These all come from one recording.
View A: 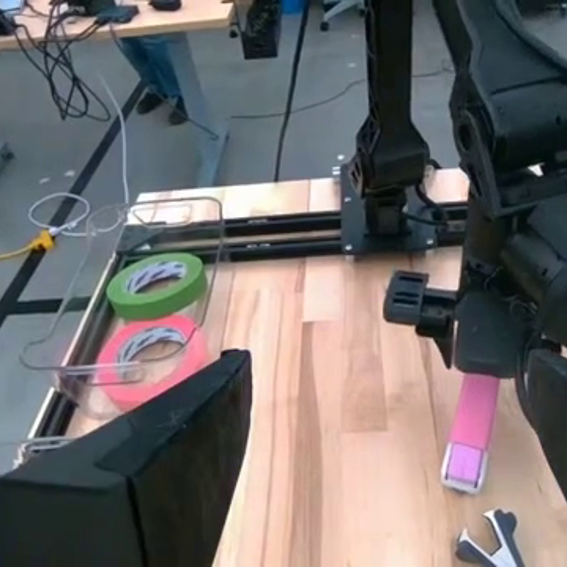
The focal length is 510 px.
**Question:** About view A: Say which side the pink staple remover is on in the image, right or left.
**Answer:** Right

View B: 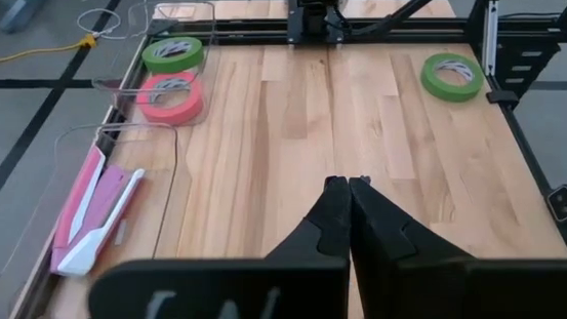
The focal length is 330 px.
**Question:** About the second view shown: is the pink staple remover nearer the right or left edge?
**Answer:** Left

